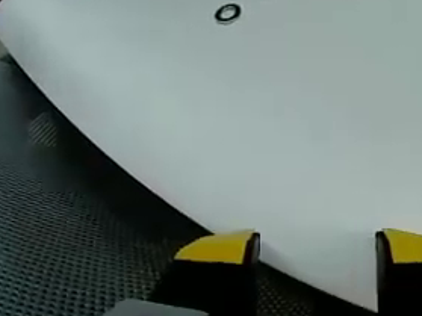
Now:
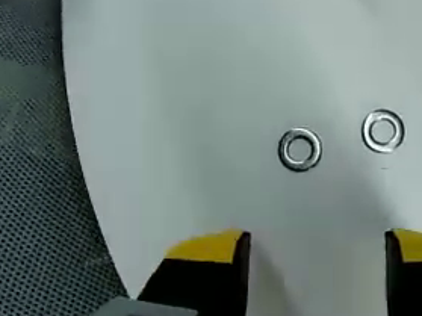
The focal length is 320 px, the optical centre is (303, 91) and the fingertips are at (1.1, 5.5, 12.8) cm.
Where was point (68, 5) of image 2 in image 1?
[29, 66]
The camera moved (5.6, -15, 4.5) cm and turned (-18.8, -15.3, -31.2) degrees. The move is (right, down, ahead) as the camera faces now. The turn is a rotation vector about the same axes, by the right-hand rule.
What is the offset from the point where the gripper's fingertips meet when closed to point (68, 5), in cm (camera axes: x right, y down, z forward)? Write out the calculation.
In image 1: (29, 66)
Lens distortion: too large to triangulate
Depth ≈ 19.8 cm
Right of the camera ≈ -18.9 cm
Down from the camera ≈ -7.0 cm
Offset = (right, down, depth) - fingertips = (-18.9, -7.0, 19.8) - (1.1, 5.5, 12.8) = (-20.0, -12.5, 7.0) cm
Between the fingers? no
